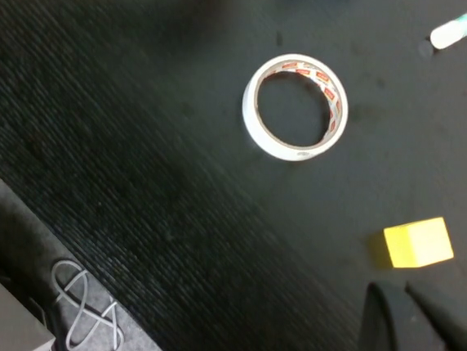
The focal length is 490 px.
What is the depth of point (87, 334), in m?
1.142
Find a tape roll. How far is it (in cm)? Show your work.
Location: (300, 64)
Opposite edges: (257, 70), (332, 145)
Span in the image = √((332 − 257)² + (145 − 70)²) = 106 px
Physical span ≈ 9.5 cm
Depth = focal length × physical span / span in the image = 490 × 9.5 / 106 = 43.9 cm
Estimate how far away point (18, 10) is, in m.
0.428
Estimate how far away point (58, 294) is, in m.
1.125
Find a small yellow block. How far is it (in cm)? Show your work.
Location: (416, 244)
Opposite edges: (414, 223), (423, 265)
Span in the image = √((423 − 414)² + (265 − 223)²) = 43 px
Physical span ≈ 3.7 cm
Depth = focal length × physical span / span in the image = 490 × 3.7 / 43 = 42.2 cm
